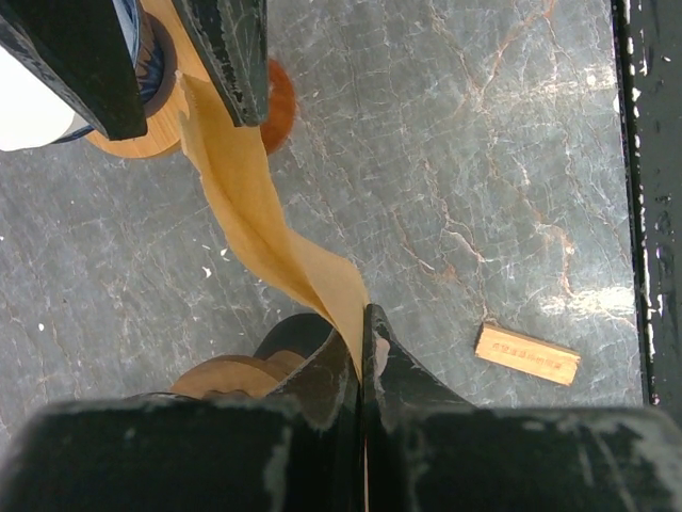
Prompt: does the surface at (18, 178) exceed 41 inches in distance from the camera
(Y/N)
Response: N

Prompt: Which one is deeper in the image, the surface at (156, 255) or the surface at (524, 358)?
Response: The surface at (156, 255).

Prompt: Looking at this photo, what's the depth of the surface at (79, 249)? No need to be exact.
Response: The depth is 18 inches.

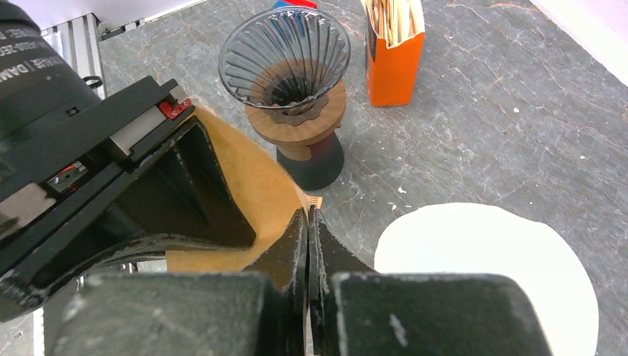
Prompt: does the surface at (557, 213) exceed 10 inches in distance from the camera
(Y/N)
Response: Y

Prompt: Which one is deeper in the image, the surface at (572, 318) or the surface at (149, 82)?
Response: The surface at (572, 318).

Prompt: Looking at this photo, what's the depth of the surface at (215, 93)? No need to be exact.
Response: The depth is 20 inches.

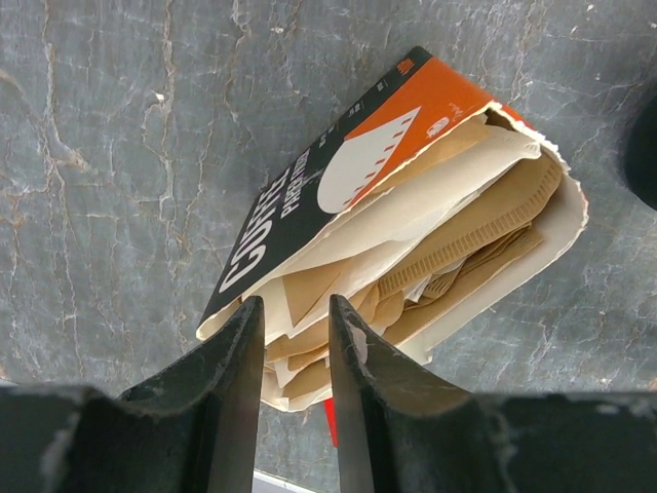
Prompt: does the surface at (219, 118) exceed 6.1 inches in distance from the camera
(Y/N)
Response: Y

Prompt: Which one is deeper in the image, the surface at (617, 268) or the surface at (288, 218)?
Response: The surface at (617, 268).

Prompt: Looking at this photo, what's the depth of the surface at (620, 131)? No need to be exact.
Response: The depth is 10 inches.

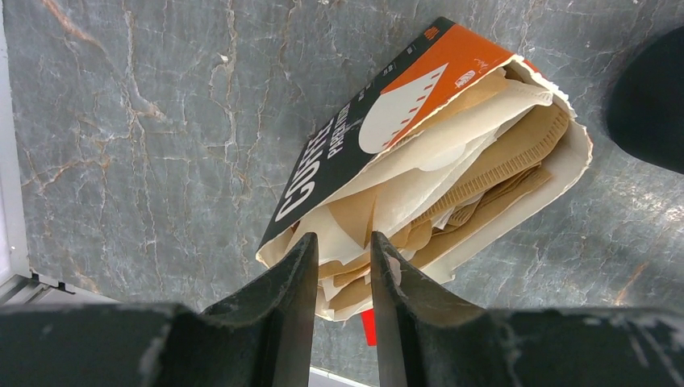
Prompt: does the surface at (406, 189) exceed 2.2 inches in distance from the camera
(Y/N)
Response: Y

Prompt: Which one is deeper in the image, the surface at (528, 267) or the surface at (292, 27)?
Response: The surface at (528, 267).

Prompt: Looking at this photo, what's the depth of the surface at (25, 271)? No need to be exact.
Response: The depth is 15 inches.

